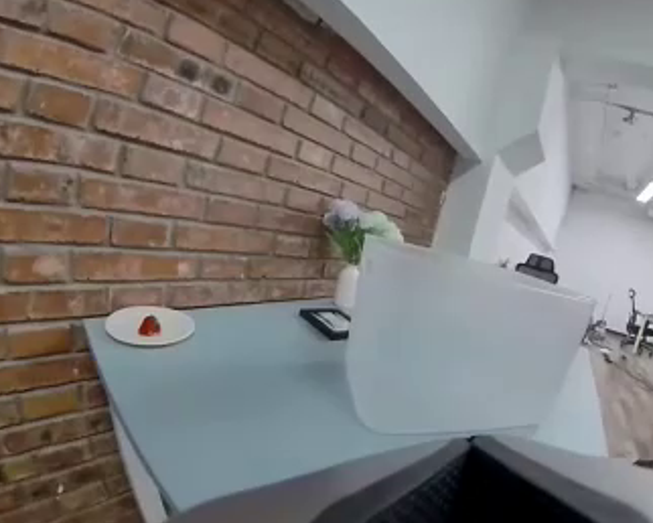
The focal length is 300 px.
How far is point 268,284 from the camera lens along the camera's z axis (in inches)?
31.39

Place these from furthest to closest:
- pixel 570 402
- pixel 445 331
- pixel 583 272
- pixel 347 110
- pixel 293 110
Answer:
pixel 583 272, pixel 347 110, pixel 293 110, pixel 570 402, pixel 445 331

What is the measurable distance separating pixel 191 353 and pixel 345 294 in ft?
1.522

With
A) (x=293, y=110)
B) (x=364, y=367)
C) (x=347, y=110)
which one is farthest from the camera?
(x=347, y=110)

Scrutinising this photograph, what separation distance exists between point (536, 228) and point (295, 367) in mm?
3143

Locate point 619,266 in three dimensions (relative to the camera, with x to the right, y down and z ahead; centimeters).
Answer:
(455.9, -0.7, 335.9)

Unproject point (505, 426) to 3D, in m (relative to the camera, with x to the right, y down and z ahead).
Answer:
(0.254, 0.258, 0.368)

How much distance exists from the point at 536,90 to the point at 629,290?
4576 millimetres

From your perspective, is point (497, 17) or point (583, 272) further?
point (583, 272)

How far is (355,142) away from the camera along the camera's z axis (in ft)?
2.857

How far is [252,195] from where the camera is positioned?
0.709 metres

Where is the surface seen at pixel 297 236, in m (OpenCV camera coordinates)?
(-0.075, -0.065, 0.823)

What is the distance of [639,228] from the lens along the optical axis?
3161 mm

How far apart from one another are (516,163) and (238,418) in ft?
5.009

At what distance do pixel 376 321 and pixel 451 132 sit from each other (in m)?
0.945

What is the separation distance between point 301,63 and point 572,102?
3.491m

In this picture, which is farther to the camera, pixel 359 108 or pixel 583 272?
pixel 583 272

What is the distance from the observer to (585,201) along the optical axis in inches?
150.04

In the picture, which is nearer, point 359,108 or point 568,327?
point 568,327

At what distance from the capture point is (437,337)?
0.333 metres

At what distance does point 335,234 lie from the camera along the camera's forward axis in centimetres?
81.0

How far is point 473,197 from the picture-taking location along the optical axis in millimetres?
1224

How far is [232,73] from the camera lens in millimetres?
593
